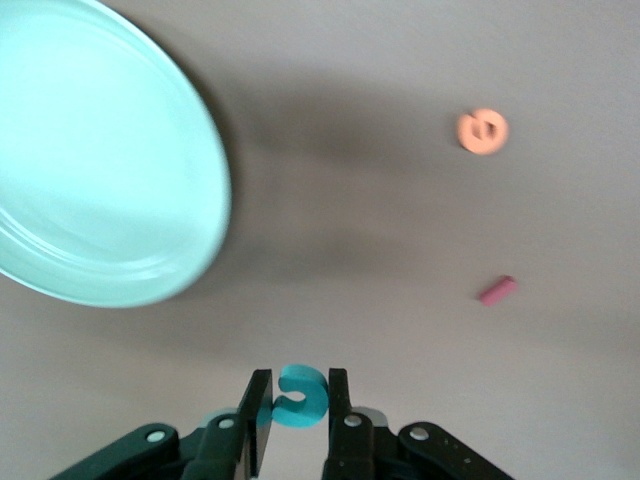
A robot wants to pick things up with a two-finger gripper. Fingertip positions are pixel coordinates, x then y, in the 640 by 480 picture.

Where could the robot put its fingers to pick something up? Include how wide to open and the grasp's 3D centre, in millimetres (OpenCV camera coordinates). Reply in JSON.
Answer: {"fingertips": [[453, 162], [506, 94]], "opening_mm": 47, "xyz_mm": [94, -69, 232]}

